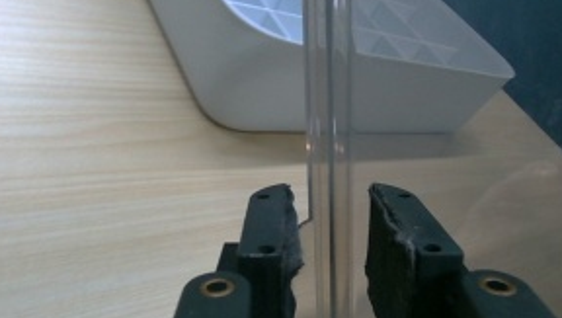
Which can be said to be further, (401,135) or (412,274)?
(401,135)

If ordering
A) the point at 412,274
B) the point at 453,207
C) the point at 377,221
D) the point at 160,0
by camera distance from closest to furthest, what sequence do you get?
the point at 412,274 < the point at 377,221 < the point at 453,207 < the point at 160,0

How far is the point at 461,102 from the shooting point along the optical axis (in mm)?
165

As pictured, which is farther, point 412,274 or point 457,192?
point 457,192

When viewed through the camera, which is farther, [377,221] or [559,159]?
[559,159]

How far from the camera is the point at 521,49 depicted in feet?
0.583

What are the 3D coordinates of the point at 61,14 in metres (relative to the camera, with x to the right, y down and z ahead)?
(-0.153, -0.100, 0.305)

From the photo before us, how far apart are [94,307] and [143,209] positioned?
0.190 feet

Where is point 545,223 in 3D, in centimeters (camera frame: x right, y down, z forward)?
(12.9, 3.1, 19.9)

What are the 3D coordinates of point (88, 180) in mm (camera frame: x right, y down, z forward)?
(-98, 11, 218)

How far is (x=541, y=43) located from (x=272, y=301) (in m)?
0.174

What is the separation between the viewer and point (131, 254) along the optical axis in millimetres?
198

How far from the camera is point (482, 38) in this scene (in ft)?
0.549

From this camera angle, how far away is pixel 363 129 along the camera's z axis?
0.131 meters

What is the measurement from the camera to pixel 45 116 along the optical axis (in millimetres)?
236

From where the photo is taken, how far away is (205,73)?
0.277 m

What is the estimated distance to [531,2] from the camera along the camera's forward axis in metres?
0.177

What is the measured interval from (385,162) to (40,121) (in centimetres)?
18.8

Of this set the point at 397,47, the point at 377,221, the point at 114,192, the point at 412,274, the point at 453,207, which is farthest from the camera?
the point at 114,192

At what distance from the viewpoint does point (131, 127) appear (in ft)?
0.845

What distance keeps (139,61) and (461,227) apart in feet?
0.793

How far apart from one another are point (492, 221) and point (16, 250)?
0.203 m

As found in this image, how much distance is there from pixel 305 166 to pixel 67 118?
155mm
